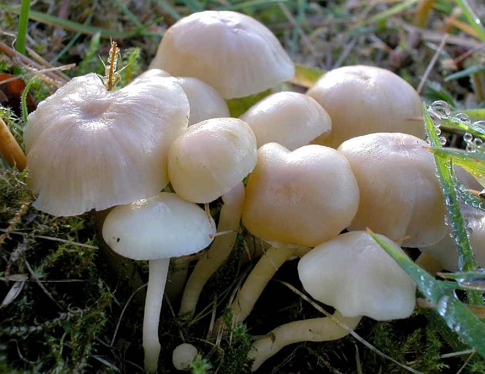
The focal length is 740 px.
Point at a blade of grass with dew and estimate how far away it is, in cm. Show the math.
Position in the image: (453, 208)
Edge pixels: (424, 104), (479, 304)
Size in the image = sqrt((479 - 424)^2 + (304 - 104)^2) = 207 px
Real size ≈ 4.2 cm
Distance from the camera = focal length * real size / size in the image = 740 * 4.2 / 207 = 15.0 cm
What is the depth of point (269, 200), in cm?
14.6
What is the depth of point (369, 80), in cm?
17.9
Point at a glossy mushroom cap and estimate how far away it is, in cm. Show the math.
Position in the image: (102, 143)
Edge pixels: (32, 180), (186, 100)
Size in the image = sqrt((186 - 32)^2 + (180 - 100)^2) = 174 px
Real size ≈ 3.4 cm
Distance from the camera = focal length * real size / size in the image = 740 * 3.4 / 174 = 14.5 cm
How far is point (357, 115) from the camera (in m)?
0.17
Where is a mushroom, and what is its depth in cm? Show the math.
Position in the image: (214, 180)
Edge pixels: (192, 314), (219, 118)
Size in the image = sqrt((219 - 192)^2 + (314 - 118)^2) = 198 px
Real size ≈ 3.8 cm
Distance from the camera = focal length * real size / size in the image = 740 * 3.8 / 198 = 14.2 cm
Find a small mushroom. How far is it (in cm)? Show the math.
Position in the image: (293, 208)
Edge pixels: (233, 318), (328, 147)
Size in the image = sqrt((328 - 233)^2 + (318 - 147)^2) = 196 px
Real size ≈ 3.9 cm
Distance from the camera = focal length * real size / size in the image = 740 * 3.9 / 196 = 14.7 cm
